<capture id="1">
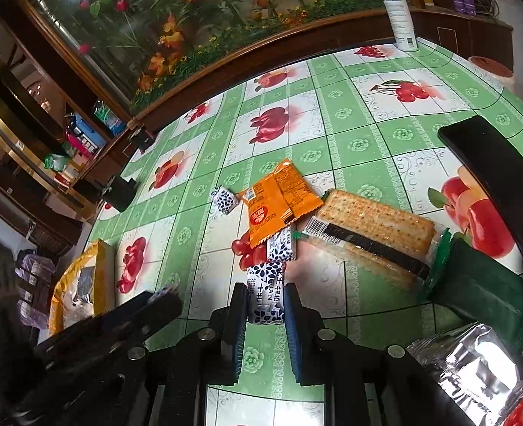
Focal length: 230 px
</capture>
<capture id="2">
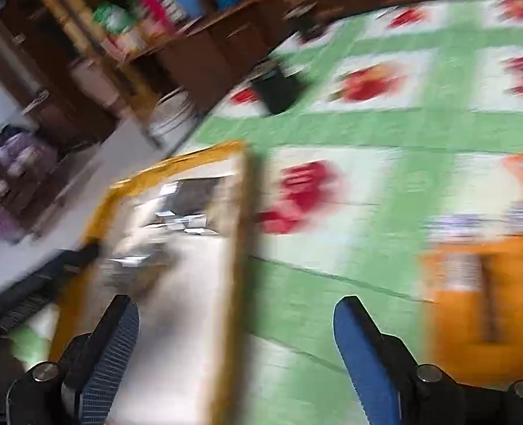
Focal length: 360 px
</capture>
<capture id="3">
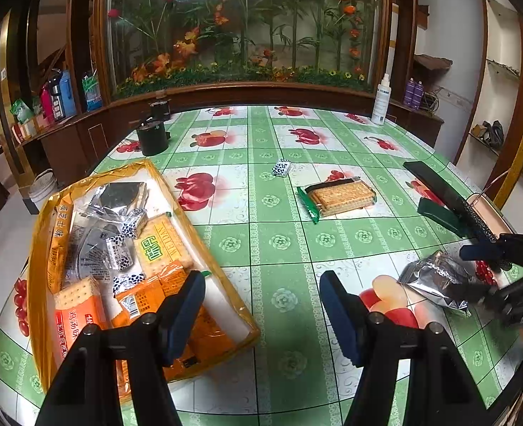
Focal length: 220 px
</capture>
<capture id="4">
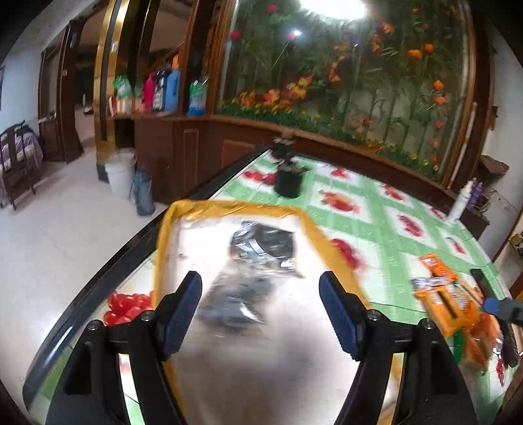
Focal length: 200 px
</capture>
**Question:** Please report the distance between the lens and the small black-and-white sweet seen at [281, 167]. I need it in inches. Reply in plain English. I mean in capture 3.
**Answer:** Seen from the camera, the small black-and-white sweet seen at [281, 167] lies at a depth of 12.7 inches.

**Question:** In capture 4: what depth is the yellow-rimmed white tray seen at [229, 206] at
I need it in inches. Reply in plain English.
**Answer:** The yellow-rimmed white tray seen at [229, 206] is at a depth of 10.7 inches.

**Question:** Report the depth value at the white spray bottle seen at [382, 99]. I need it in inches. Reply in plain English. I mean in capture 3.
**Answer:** The white spray bottle seen at [382, 99] has a depth from the camera of 21.3 inches.

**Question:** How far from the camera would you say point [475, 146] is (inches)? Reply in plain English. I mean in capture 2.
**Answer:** Point [475, 146] has a depth from the camera of 10.2 inches.

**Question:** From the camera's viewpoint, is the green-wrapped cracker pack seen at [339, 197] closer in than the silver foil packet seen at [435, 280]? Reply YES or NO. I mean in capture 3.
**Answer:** NO.

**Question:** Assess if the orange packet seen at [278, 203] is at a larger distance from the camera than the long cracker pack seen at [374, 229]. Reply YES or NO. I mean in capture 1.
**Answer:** YES.

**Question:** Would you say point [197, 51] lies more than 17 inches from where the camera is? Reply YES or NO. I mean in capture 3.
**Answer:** YES.

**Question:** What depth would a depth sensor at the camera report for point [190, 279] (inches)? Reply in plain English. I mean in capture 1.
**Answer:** The camera's distance to point [190, 279] comes out to 8.6 inches.

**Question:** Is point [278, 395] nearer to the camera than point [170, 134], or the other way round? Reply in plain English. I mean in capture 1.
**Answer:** Of point [170, 134] and point [278, 395], the one in front from the camera's view is point [278, 395].

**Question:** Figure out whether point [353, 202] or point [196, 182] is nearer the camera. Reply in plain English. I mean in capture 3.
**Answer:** The nearer to the camera, of point [196, 182] and point [353, 202], is point [353, 202].

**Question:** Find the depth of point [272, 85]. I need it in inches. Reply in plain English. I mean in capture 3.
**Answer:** Point [272, 85] has a depth from the camera of 44.1 inches.

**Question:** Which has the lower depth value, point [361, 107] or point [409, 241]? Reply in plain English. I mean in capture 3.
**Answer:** Of point [361, 107] and point [409, 241], the one in front from the camera's view is point [409, 241].

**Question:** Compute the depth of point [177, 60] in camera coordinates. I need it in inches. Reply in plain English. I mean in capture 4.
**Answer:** Point [177, 60] is at a depth of 46.9 inches.

